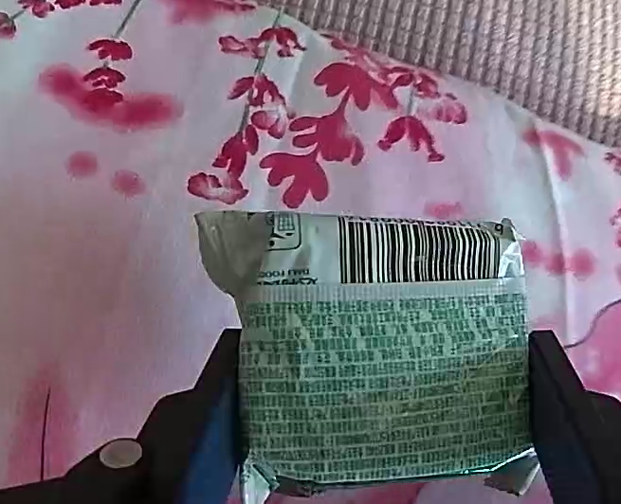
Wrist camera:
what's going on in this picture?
a gripper is holding a small green and white packet over white and pink fabric with a red floral print, with a beige textured surface behind it.
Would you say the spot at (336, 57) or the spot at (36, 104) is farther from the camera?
spot at (336, 57)
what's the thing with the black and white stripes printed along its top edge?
it's a sealed plastic packet with a barcode on it.
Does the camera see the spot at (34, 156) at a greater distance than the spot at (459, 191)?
no
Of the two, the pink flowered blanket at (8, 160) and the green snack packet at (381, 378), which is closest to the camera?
green snack packet
